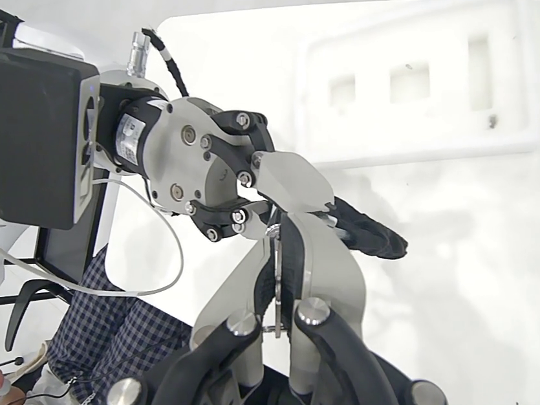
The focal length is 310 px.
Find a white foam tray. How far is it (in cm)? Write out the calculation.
Position in the image: (439, 76)
Edge pixels: (296, 86), (534, 65)
Size in the image = sqrt((534 - 296)^2 + (86 - 65)^2) = 239 px
Actual size: about 30.8 cm
Distance from the camera = focal length * actual size / size in the image = 310 * 30.8 / 239 = 39.9 cm
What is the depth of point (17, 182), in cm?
12.0
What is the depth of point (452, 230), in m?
0.407
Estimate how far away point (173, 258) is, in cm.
60.6
